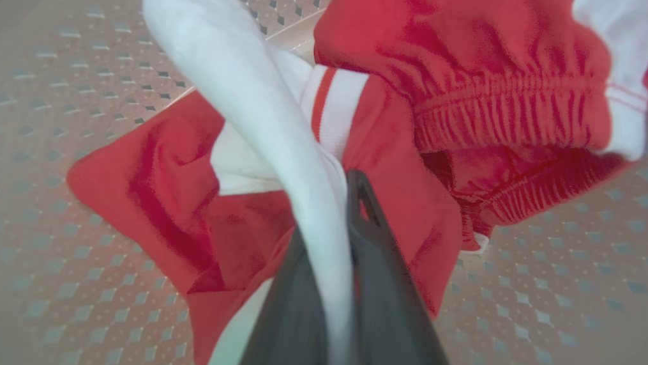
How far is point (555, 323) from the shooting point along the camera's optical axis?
0.438ft

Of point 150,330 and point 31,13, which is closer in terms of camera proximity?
point 31,13

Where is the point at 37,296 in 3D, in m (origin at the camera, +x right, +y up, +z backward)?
(-0.120, -0.048, -0.137)

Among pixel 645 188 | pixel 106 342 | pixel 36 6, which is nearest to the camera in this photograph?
pixel 36 6

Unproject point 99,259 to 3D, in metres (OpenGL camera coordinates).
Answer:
(-0.114, -0.039, -0.169)

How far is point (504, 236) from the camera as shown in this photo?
0.615ft

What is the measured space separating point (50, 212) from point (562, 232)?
258 mm

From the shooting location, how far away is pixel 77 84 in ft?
0.45

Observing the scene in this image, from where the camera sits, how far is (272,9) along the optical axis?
16.0 cm

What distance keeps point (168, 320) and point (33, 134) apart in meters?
0.12

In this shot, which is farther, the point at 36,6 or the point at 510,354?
the point at 510,354

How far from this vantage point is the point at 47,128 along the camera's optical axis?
0.14 meters

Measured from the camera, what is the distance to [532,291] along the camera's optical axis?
153mm

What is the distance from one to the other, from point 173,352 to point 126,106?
0.13 m

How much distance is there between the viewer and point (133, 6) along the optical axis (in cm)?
12.0

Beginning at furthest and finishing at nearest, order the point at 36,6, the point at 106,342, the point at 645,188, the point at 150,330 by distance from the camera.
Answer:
the point at 150,330, the point at 106,342, the point at 645,188, the point at 36,6

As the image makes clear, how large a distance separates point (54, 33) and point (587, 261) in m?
0.24

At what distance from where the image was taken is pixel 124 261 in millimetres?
181

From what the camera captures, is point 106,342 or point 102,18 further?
point 106,342

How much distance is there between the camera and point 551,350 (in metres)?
0.13

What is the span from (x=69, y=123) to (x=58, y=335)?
0.09 metres

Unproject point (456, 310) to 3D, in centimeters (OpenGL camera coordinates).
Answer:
(7.5, -7.3, -17.4)

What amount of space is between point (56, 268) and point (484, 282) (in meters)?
0.22
